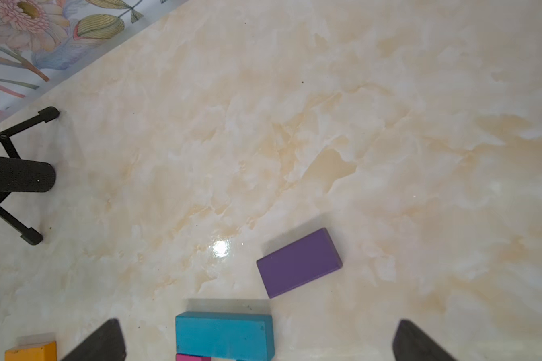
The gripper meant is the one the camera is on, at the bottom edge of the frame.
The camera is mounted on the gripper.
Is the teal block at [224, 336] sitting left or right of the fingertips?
left
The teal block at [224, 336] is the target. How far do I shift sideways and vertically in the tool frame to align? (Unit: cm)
left by 3.3 cm; down by 11.2 cm
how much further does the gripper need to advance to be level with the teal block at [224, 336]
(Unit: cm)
about 8.4 cm
